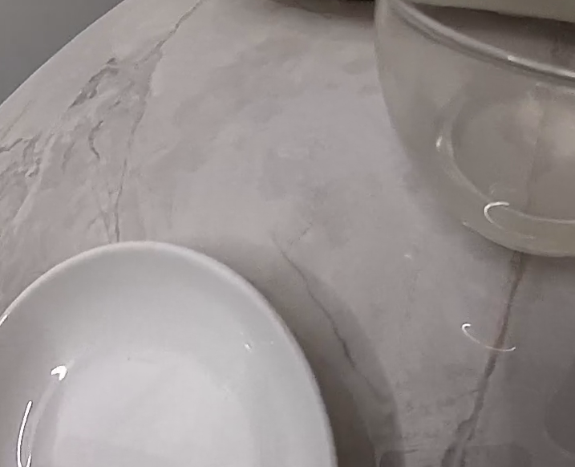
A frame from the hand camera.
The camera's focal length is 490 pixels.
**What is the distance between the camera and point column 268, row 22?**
9.7 inches.

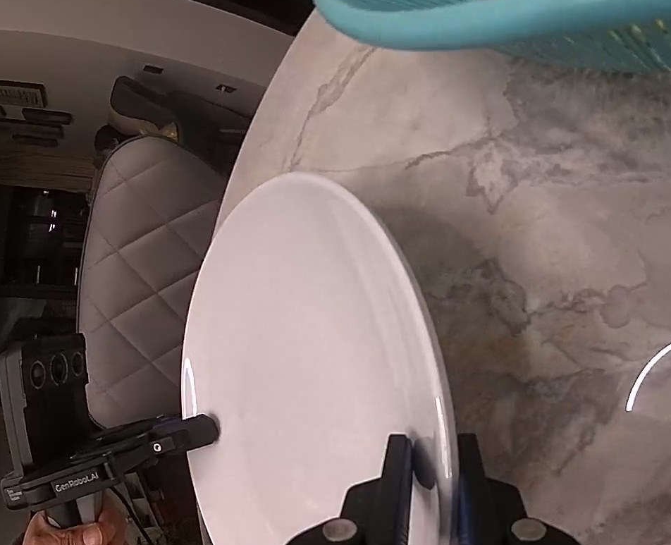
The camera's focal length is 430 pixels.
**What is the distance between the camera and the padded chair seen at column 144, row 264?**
25.9 inches.

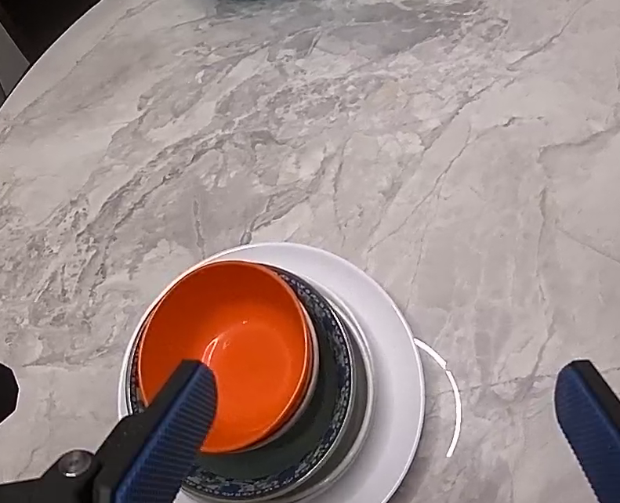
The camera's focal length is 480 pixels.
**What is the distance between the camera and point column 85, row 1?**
91.6 inches.

